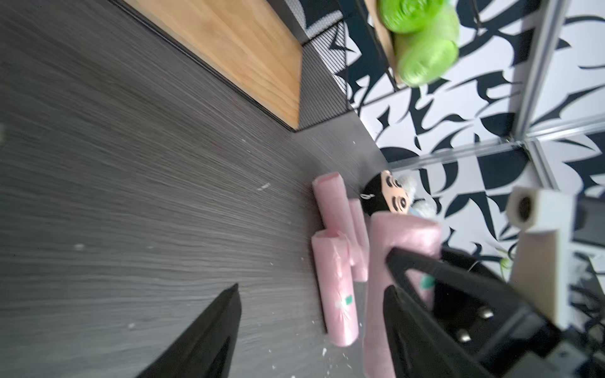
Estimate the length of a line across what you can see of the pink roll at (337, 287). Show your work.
Real size ≈ 4.7 cm
Edge pixels: (320, 290), (352, 285)
Apparent size = √((352 - 320)² + (290 - 285)²) = 32 px
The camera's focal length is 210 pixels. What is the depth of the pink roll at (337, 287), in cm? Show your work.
Distance from the camera = focal length × real size / apparent size = 210 × 4.7 / 32 = 30.8 cm
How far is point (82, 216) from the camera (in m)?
0.128
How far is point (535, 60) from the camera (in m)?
0.479
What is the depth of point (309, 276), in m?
0.304
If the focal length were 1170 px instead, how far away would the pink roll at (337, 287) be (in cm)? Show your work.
Distance from the camera = focal length × real size / apparent size = 1170 × 4.7 / 32 = 171.8 cm
